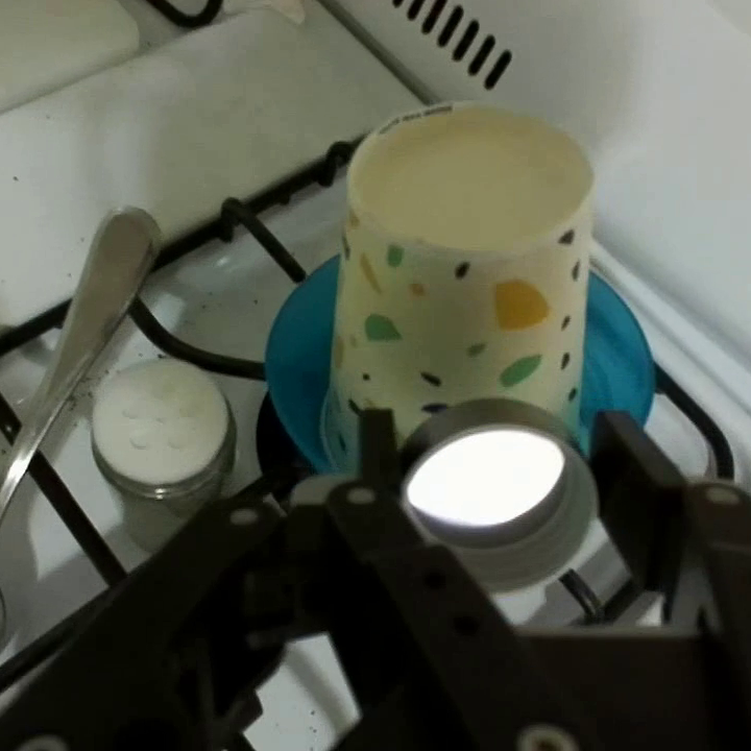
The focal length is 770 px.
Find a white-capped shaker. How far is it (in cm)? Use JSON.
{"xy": [165, 422], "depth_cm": 21.8}
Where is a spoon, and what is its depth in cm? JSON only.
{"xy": [70, 364], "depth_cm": 25.1}
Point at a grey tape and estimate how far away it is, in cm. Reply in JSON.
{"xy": [530, 563], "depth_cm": 16.1}
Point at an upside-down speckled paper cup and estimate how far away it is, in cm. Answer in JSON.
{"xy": [460, 304], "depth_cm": 17.8}
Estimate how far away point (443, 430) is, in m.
0.16
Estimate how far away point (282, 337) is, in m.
0.24
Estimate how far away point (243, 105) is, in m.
0.36
